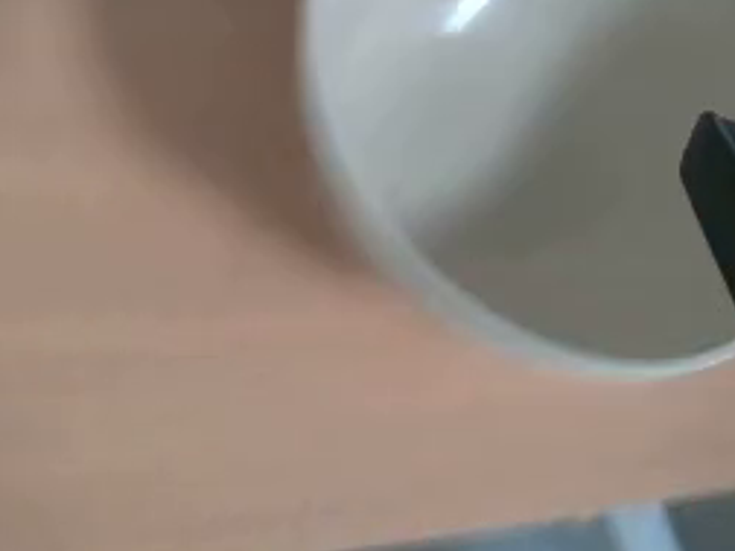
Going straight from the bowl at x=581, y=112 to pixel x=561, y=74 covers 1.4cm.
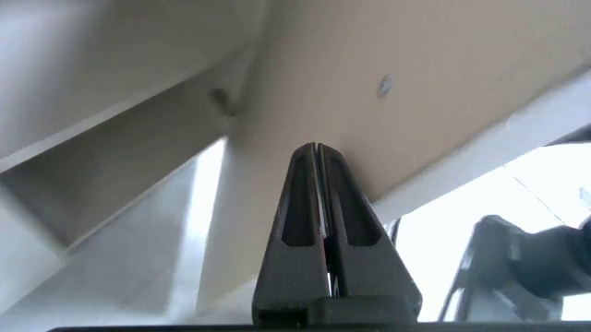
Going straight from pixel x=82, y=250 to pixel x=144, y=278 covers 13.9cm.
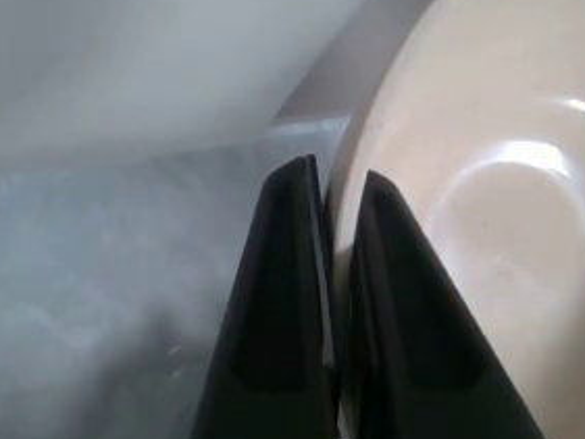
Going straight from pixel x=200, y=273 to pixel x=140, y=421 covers 18.4cm.
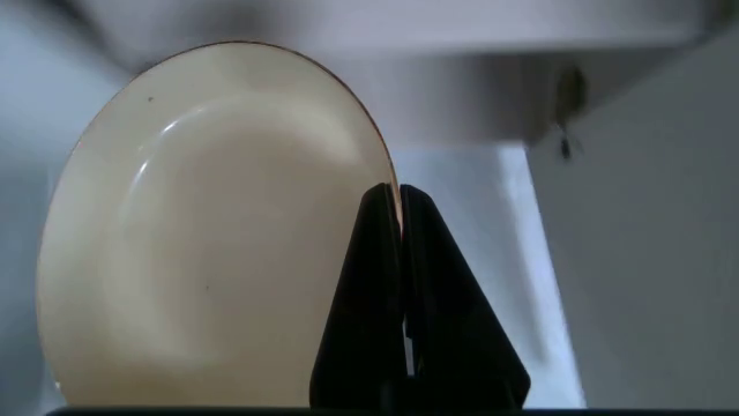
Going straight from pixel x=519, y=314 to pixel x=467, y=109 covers 36.9cm.
